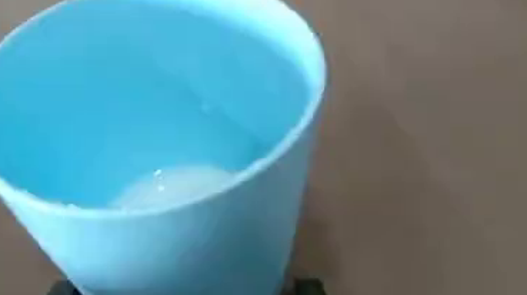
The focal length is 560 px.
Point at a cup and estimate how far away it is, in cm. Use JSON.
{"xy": [179, 144], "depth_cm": 16.8}
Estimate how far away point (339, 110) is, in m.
0.224
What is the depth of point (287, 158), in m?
0.099
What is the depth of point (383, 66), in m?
0.242
